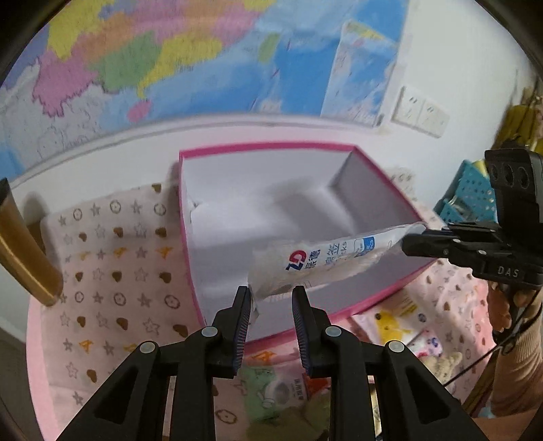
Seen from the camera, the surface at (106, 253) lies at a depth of 252 millimeters.
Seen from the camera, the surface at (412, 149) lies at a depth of 420 millimeters.
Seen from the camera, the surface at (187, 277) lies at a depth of 256 millimeters.
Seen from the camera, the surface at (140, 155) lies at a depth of 245 millimeters.
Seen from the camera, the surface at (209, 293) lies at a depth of 240 millimeters.
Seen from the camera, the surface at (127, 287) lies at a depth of 228 millimeters.
